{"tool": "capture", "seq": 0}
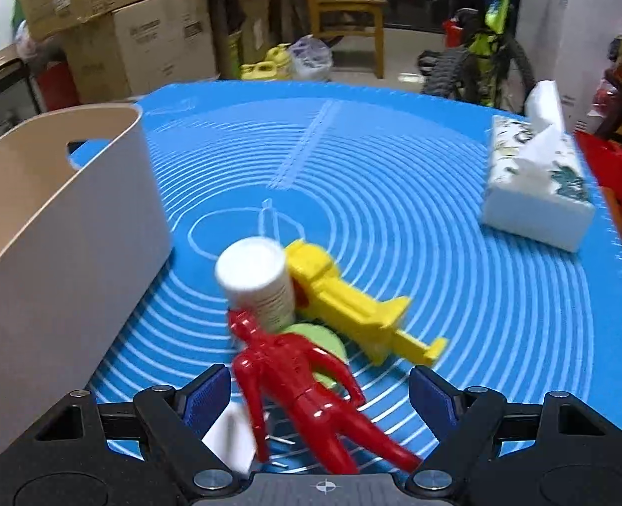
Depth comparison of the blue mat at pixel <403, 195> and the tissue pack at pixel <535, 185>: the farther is the blue mat.
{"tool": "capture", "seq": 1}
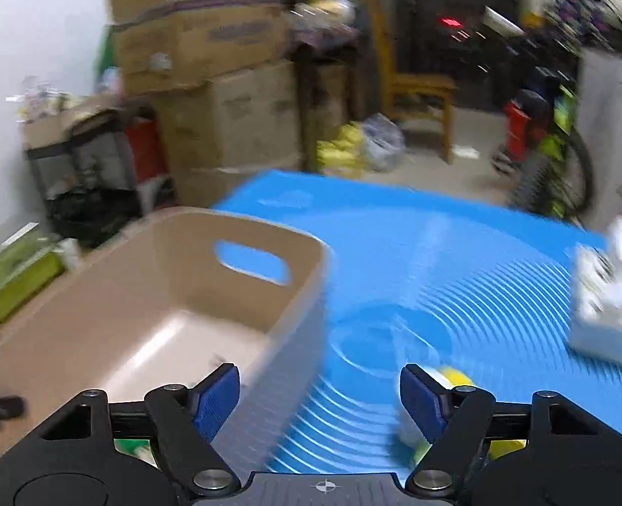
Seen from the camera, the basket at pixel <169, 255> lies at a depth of 0.361 m.
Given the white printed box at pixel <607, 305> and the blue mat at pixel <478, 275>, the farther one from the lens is the blue mat.
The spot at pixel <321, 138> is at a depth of 1.536 m.
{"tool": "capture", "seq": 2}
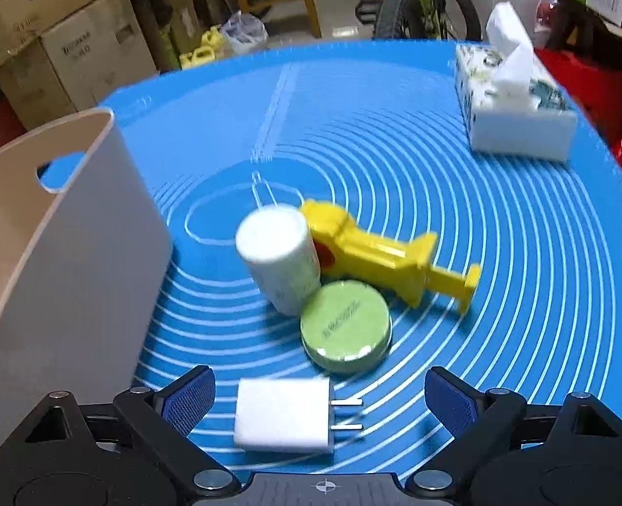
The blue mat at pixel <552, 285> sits 0.198 m from the camera.
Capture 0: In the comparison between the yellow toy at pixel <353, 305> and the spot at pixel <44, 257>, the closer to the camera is the spot at pixel <44, 257>.
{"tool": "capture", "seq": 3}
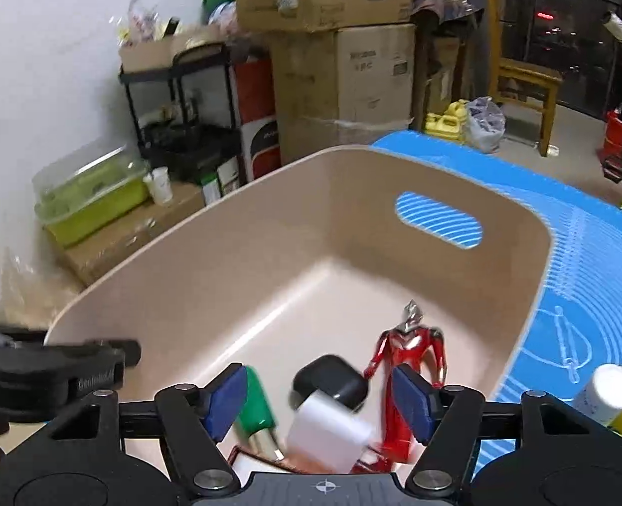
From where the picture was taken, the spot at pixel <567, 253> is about 0.369 m away.
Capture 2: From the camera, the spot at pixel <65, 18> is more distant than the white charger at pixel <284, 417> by 0.482 m.
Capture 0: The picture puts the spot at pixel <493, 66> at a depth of 0.722 m.
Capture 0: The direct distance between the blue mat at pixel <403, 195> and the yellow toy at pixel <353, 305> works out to 0.156 m.
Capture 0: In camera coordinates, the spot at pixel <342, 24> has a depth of 1.866 m.
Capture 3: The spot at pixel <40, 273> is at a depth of 0.784 m.
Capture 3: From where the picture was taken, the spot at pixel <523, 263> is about 0.238 m away.
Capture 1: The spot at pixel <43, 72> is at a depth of 0.937 m.
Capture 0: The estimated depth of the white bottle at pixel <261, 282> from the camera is 0.180 m.
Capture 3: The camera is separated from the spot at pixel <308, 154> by 1.072 m.
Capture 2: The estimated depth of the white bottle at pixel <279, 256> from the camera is 0.173 m.
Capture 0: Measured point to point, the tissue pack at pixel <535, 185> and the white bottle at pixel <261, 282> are 0.213 m apart.
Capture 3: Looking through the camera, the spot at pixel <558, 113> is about 2.180 m away.
